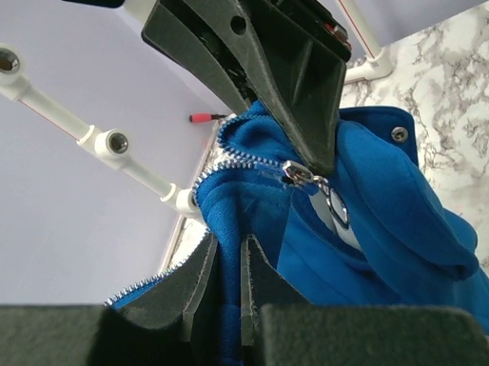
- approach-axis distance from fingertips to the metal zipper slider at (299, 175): 2.7cm.
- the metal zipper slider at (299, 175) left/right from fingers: Right 2.8cm.
